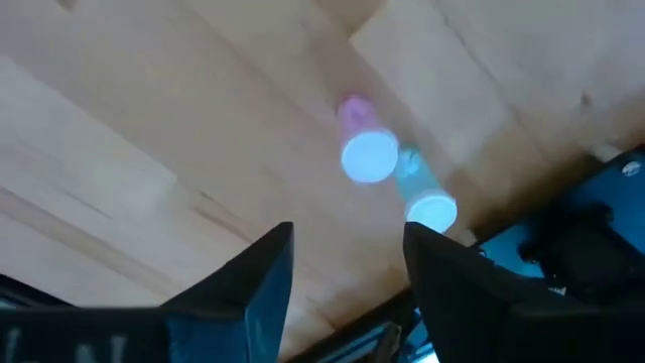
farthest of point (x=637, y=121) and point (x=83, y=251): Point (x=83, y=251).
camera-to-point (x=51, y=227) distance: 10.3 inches.
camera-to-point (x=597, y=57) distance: 7.7 inches.
